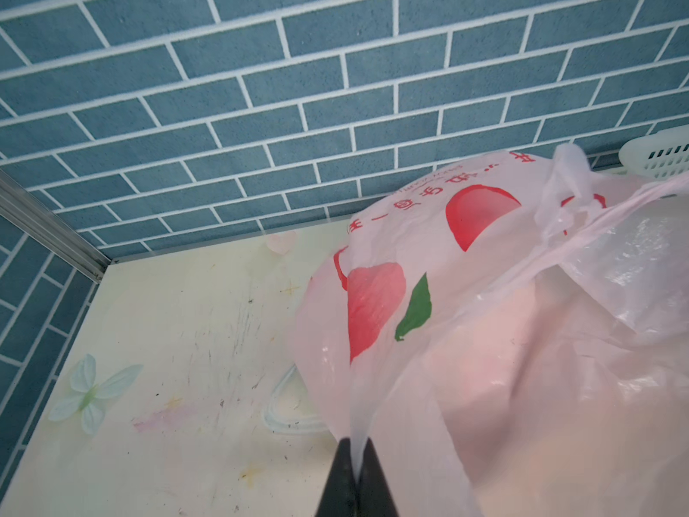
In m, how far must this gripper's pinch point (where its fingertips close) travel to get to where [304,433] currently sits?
0.26

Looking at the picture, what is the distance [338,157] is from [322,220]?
0.362ft

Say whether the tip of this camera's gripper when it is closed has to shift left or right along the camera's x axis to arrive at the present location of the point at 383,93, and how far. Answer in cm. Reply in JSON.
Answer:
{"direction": "right", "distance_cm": 4.8}

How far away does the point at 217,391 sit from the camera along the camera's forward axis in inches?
14.23

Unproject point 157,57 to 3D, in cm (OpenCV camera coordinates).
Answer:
(-21.0, -21.2, 34.9)

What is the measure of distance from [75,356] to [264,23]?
48.2cm

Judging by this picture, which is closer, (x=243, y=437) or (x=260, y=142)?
(x=243, y=437)

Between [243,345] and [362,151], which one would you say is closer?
[243,345]

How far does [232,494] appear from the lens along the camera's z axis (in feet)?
0.96

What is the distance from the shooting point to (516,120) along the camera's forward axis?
16.90 inches

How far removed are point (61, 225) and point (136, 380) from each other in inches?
11.15

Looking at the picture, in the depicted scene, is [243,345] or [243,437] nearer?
[243,437]

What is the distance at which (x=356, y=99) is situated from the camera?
395 millimetres

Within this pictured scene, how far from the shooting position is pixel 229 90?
0.38 m

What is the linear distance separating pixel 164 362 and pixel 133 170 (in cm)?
26.6

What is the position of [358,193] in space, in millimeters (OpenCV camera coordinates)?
(24, -102, 506)

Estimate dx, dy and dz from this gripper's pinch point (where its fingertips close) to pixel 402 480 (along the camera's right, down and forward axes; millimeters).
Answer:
(23, 38, 33)

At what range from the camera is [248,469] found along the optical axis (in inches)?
11.97

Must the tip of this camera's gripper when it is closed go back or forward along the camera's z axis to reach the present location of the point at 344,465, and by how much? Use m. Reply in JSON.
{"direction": "back", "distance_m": 0.018}

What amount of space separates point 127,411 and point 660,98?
2.737 feet

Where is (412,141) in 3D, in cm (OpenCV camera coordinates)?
(10.3, -16.3, 44.0)

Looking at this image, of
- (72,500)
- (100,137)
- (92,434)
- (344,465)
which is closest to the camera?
(344,465)

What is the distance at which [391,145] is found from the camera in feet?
1.46

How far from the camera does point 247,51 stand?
0.35 metres

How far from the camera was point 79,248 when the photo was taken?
493 mm

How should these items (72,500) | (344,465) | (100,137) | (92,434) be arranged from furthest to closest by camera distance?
(100,137) > (92,434) > (72,500) > (344,465)

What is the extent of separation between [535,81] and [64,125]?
61.4 cm
